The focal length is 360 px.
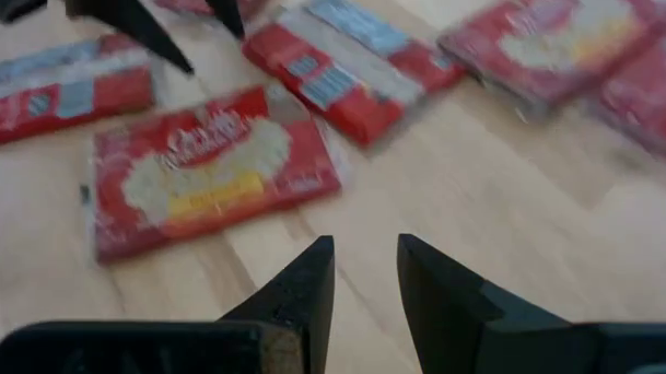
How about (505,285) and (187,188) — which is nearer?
(505,285)

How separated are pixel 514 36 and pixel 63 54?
1.250 ft

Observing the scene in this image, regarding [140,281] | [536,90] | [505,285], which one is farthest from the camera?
[536,90]

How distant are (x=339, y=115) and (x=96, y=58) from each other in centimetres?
22.6

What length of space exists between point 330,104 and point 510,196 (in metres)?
0.132

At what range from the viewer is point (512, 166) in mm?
227

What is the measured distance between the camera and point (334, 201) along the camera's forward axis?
0.743 ft

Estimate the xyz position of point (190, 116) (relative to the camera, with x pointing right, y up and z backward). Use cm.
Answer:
(-10.4, 5.2, -25.8)

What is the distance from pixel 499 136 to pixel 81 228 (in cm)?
28.9

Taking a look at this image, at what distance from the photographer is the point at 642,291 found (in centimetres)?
18.4

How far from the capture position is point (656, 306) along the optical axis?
18.0cm

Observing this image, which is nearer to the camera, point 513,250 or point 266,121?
point 513,250

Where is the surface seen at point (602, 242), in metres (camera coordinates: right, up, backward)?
(0.151, -0.031, -0.198)

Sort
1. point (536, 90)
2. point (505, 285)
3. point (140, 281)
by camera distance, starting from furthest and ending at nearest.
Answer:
point (536, 90)
point (140, 281)
point (505, 285)

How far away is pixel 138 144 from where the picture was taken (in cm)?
24.9

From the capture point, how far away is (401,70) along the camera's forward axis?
26.3cm

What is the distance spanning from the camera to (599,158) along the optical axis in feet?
0.736

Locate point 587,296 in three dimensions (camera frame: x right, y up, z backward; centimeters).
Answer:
(13.3, -5.8, -18.5)

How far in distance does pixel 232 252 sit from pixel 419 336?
0.154 metres

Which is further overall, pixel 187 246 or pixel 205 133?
pixel 205 133

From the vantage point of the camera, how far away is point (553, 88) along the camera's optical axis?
23.5cm

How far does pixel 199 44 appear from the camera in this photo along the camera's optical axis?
1.045 ft

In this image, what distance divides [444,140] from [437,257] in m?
0.170
